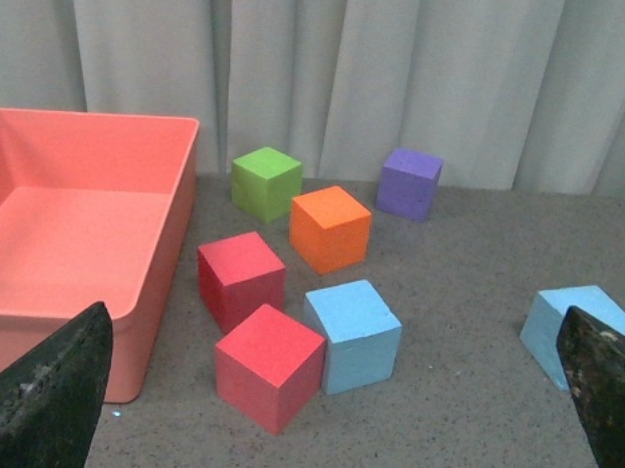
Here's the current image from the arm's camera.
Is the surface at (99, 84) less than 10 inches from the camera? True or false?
false
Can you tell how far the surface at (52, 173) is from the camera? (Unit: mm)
637 millimeters or so.
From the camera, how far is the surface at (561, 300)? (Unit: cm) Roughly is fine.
The camera is 47 centimeters from the surface at (561, 300).
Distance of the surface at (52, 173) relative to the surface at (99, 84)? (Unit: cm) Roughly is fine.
My estimate is 13 centimeters.
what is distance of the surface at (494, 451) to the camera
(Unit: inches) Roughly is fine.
Roughly 16 inches from the viewpoint.
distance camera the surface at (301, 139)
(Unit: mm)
Close to 716 millimeters.
